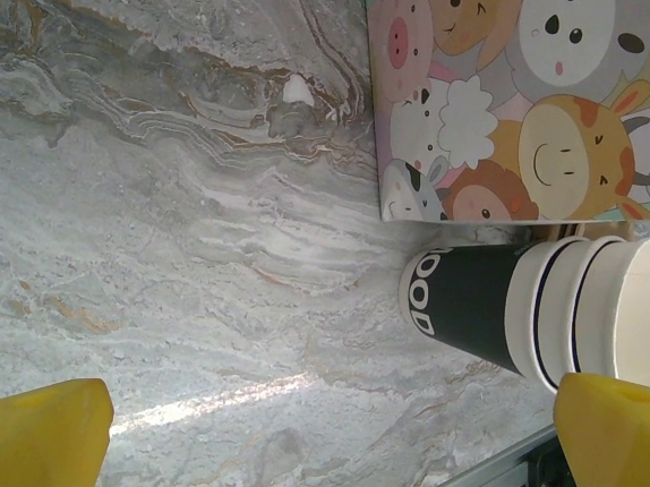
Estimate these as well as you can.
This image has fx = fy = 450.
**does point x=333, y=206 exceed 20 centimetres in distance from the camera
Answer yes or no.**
Yes

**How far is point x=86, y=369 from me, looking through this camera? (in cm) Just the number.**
20.8

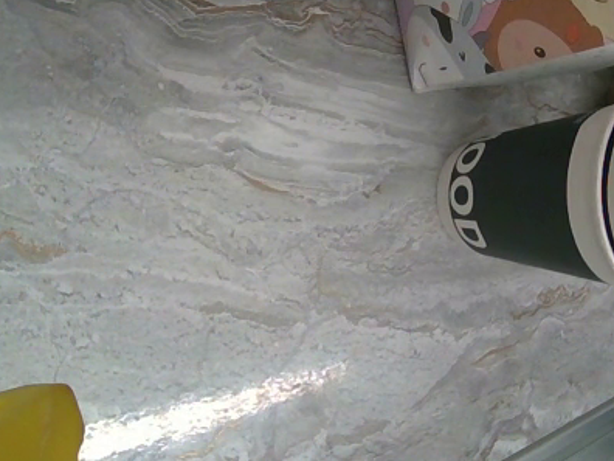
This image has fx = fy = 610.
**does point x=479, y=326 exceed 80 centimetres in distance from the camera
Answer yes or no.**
No

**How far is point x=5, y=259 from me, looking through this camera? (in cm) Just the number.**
22.7

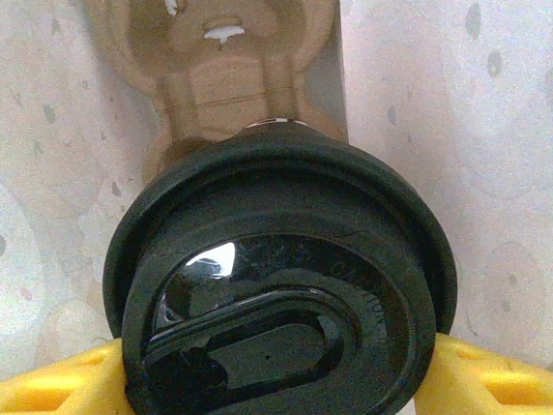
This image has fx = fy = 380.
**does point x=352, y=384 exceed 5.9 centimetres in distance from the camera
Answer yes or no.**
Yes

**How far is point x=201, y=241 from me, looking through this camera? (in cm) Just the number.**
7.1

